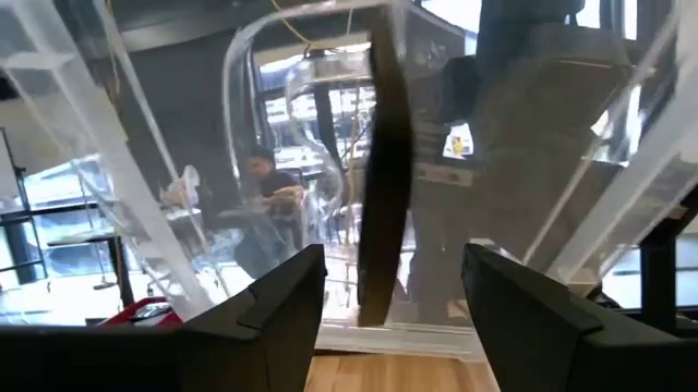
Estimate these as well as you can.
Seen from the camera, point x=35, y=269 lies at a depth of 12.4 feet.
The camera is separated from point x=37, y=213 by 12.3 feet.
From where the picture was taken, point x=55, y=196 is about 12.2 feet away.
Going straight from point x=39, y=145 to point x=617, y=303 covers 16.0 feet.
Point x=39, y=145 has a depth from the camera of 12.0 feet.
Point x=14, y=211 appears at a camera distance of 12.2 feet.
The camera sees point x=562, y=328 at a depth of 0.2 feet.
